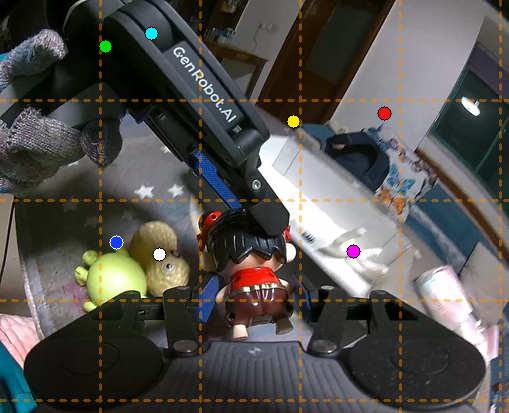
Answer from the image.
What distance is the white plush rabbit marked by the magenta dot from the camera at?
30.1 cm
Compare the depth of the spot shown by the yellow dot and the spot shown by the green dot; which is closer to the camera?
the spot shown by the green dot
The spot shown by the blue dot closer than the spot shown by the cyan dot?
nope
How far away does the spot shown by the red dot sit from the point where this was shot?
158.9 cm
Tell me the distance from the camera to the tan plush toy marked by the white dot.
18.2 cm
